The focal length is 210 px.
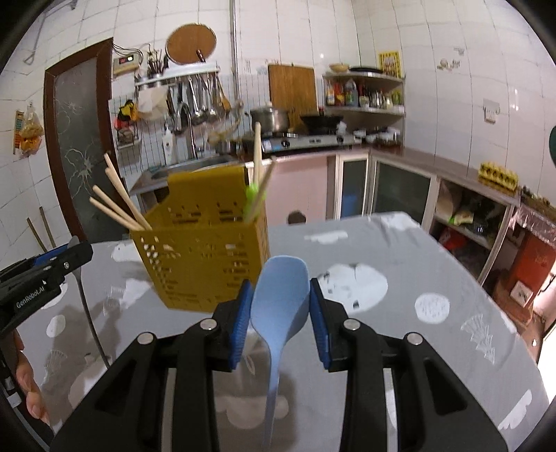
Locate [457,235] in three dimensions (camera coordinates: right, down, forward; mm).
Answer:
(1134, 44, 1005)

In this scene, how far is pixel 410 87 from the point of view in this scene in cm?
128.3

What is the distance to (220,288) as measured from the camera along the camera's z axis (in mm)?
231

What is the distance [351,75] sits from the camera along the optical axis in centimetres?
141.1

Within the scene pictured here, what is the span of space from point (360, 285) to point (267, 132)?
1.150m

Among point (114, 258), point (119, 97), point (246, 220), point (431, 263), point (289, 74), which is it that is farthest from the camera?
point (289, 74)

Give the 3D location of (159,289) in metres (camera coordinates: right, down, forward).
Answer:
(-0.156, 0.080, 0.242)

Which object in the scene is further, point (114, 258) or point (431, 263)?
point (114, 258)

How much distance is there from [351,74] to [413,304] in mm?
1842

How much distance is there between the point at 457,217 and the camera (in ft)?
3.080

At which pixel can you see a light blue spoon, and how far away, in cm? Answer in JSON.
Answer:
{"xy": [280, 296], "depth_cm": 11.1}

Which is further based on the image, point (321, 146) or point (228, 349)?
point (321, 146)

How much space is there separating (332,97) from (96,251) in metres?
1.943

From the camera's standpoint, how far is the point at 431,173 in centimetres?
97.3

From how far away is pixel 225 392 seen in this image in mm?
160

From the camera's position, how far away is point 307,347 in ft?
0.670

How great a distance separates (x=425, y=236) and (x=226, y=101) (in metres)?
1.427

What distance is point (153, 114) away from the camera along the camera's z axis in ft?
3.379
